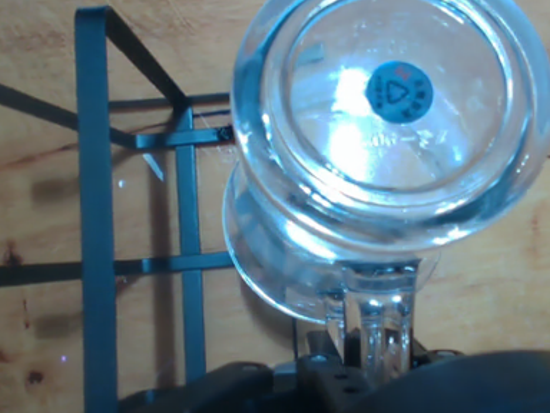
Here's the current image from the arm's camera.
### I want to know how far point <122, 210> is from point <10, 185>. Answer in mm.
76 mm

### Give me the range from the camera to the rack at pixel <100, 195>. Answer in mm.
230 mm

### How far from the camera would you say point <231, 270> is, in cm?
39.0 cm

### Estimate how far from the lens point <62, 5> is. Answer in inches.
16.4 in

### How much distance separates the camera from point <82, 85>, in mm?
236 mm

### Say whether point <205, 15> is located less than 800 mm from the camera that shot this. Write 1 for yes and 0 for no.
1

